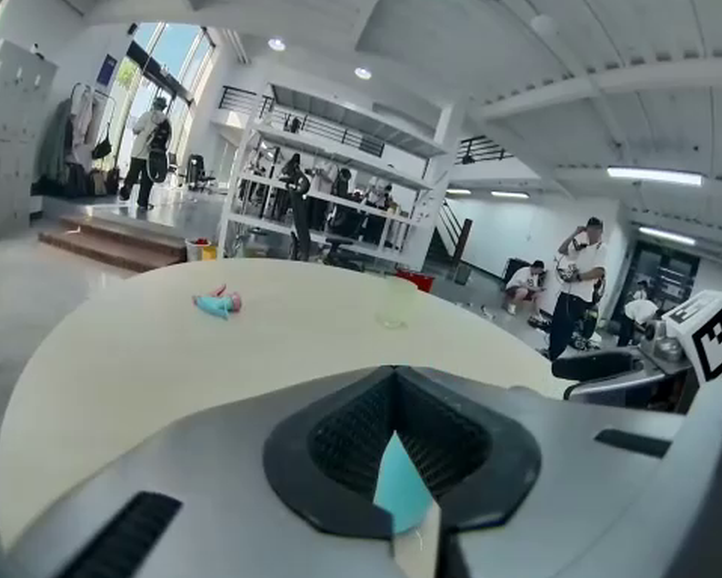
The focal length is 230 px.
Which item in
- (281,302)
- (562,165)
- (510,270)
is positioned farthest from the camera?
(510,270)

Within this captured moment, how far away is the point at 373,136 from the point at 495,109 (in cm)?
165.8

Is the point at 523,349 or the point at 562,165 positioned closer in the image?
the point at 523,349

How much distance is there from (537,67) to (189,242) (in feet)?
12.816

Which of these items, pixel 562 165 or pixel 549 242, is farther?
pixel 549 242

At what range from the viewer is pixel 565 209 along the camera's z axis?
343.1 cm

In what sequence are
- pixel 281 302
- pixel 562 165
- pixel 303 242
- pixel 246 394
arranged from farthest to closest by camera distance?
pixel 562 165
pixel 303 242
pixel 281 302
pixel 246 394

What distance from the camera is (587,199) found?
3.018 meters

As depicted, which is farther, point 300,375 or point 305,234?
point 305,234

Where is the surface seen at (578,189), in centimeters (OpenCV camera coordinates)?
(437.8, -190.7, 309.8)

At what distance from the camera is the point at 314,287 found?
62.4 cm

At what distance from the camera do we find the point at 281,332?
0.390m

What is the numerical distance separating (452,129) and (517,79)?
97.3cm

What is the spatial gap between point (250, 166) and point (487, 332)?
205.3cm

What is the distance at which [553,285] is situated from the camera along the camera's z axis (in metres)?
3.837

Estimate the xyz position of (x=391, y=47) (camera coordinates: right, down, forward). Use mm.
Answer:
(254, -2651, 1674)

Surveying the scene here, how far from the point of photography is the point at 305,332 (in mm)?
412

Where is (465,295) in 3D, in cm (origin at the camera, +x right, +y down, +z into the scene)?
(174.5, 13.2, 359.7)

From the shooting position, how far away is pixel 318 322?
0.460m

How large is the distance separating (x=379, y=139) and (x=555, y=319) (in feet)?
9.516

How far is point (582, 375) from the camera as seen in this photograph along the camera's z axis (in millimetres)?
186

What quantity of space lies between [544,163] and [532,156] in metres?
0.377

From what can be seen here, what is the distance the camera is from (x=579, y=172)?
2469mm
